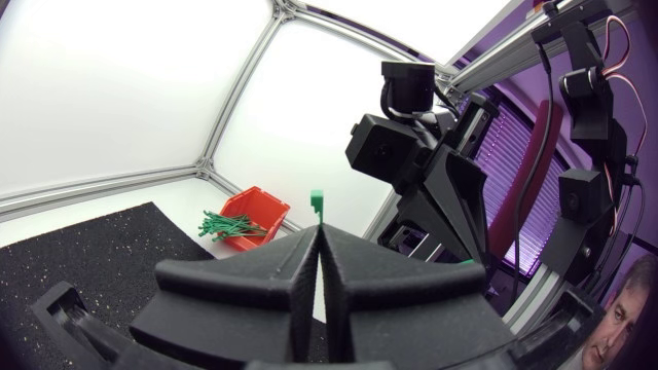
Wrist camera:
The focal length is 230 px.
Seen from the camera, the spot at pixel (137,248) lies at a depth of 36cm.
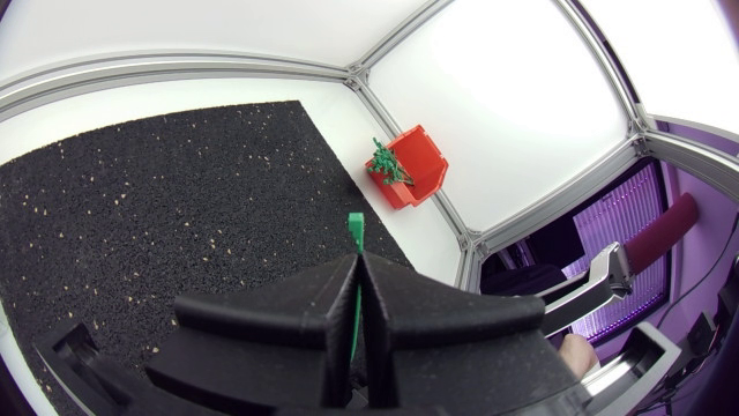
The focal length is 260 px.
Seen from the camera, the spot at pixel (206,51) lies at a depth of 35cm.
